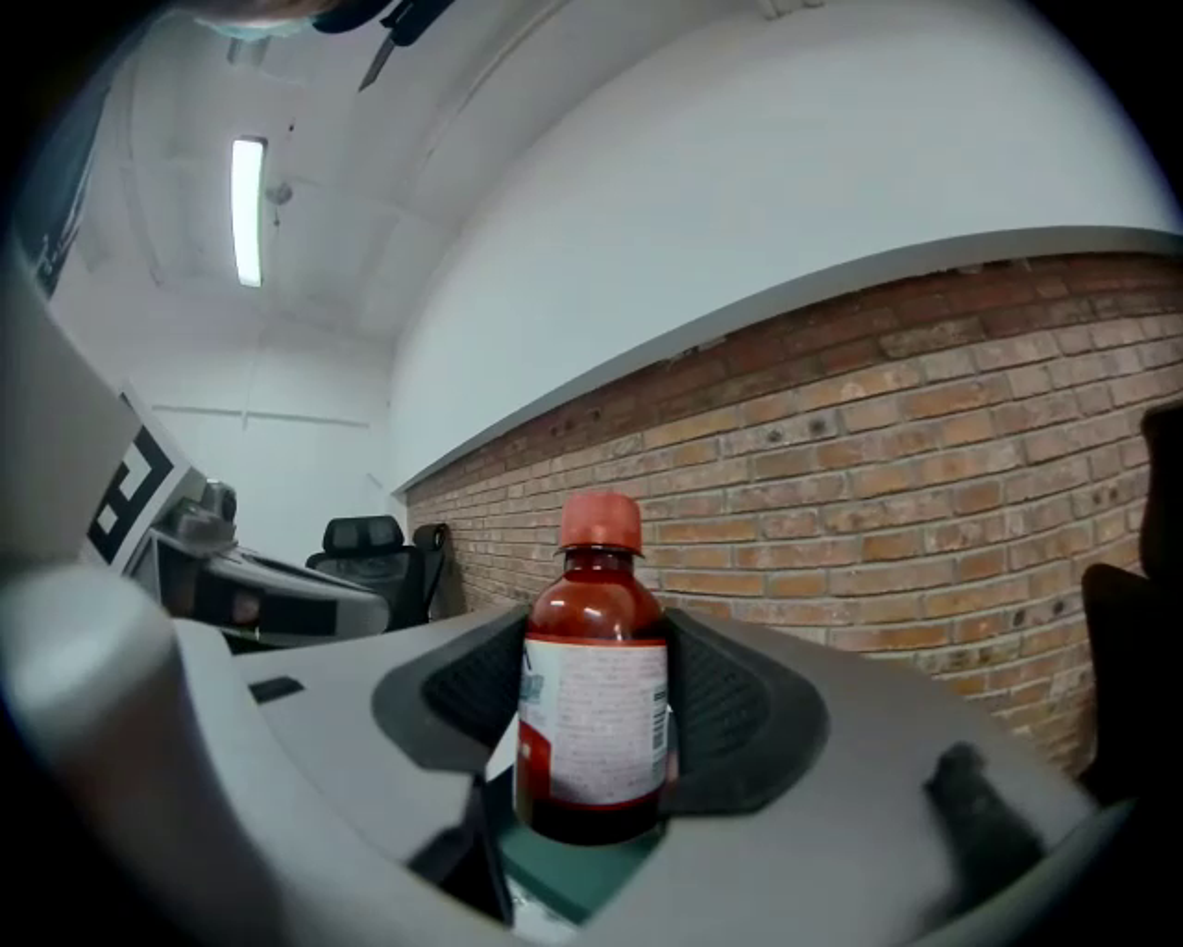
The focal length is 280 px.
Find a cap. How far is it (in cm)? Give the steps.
Position in the image: (594, 518)
Opposite edges: (562, 517), (641, 525)
Size in the image = sqrt((641 - 562)^2 + (525 - 517)^2) = 79 px
True size: about 2.8 cm
Distance from the camera = focal length * true size / size in the image = 280 * 2.8 / 79 = 9.9 cm
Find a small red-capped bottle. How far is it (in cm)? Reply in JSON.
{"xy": [605, 711], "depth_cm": 6.4}
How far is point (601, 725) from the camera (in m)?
0.062
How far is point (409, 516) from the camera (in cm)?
234.1
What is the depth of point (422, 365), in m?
1.680
